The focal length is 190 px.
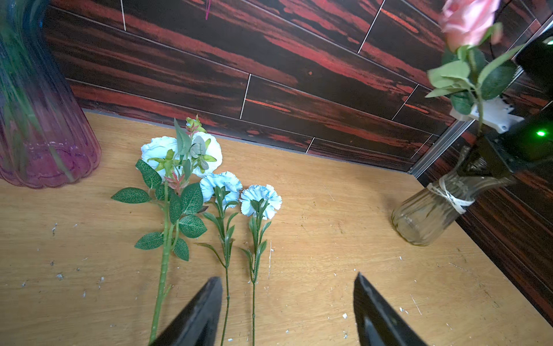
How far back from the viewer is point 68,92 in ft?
0.79

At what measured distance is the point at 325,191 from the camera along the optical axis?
1.594 feet

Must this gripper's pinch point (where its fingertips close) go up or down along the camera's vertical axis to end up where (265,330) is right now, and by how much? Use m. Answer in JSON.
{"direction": "down", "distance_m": 0.130}

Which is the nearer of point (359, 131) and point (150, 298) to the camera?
point (150, 298)

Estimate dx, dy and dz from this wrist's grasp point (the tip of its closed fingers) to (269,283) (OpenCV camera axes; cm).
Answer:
(-2.0, 9.7, 18.6)

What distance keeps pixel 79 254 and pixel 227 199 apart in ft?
0.61

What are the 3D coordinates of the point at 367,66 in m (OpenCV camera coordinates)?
(0.205, -0.246, 0.469)

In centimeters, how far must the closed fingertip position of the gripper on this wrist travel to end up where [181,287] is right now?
20.9

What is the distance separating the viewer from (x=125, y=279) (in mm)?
225

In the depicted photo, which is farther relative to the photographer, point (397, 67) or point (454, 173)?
point (397, 67)

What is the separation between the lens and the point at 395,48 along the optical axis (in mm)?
455

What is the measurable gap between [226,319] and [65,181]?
284 millimetres

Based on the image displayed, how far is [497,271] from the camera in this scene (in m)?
0.51

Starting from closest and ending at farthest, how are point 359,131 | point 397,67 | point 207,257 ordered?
point 207,257
point 397,67
point 359,131

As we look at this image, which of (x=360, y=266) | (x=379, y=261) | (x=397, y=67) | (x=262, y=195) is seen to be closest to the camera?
(x=262, y=195)

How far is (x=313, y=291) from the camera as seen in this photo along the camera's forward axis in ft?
0.97

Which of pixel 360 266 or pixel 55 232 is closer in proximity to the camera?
pixel 55 232

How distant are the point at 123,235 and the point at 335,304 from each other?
314 mm

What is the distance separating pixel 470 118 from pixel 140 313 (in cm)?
53.5

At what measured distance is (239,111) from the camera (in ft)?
1.53

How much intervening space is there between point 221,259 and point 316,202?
23.7 cm

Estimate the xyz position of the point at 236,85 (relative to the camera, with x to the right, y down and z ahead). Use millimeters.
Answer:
(-103, -185, 426)

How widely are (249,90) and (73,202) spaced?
13.74 inches

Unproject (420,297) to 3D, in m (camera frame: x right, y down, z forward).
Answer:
(0.258, 0.215, 0.363)

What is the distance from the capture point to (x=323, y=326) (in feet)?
0.88

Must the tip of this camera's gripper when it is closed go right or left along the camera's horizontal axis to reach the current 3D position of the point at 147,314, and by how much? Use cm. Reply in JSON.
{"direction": "left", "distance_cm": 14.9}

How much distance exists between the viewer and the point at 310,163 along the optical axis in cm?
55.2
